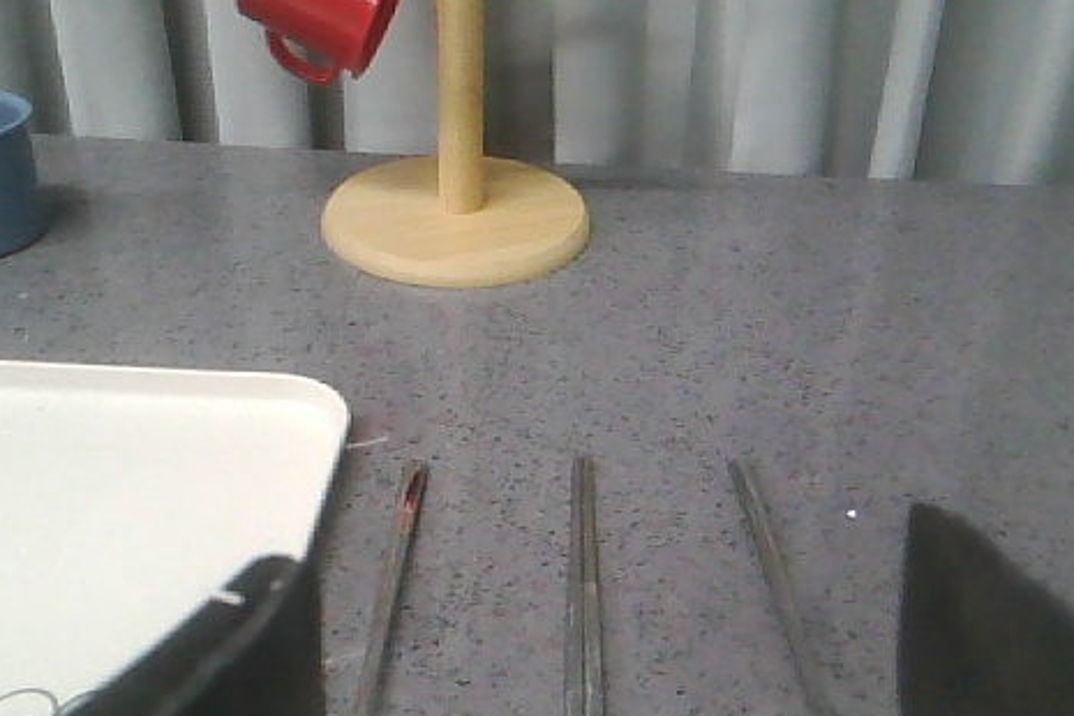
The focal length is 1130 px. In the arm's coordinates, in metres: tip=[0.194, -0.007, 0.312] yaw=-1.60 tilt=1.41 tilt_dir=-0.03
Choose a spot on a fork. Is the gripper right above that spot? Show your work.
Fork: at (375, 680)
Where the gripper would land: below the picture
Offset right in the picture ~ -0.076 m
Offset up in the picture ~ 0.175 m
Picture right, in the arm's axes = (cos(yaw), sin(yaw)) = (cos(-1.60), sin(-1.60)) = (-0.029, -1.000)
Picture up, in the arm's axes = (-sin(yaw), cos(yaw)) = (1.000, -0.029)
Move = offset right * picture right + offset up * picture up = -0.076 * (-0.029, -1.000) + 0.175 * (1.000, -0.029) = (0.177, 0.071) m
Goal = tip + move = (0.194, -0.007) + (0.177, 0.071) = (0.371, 0.064) m
Distance to move = sqrt(0.177**2 + 0.071**2) = 0.191 m
Lined up (within 0.02 m)? 0.191 >= 0.02, so no
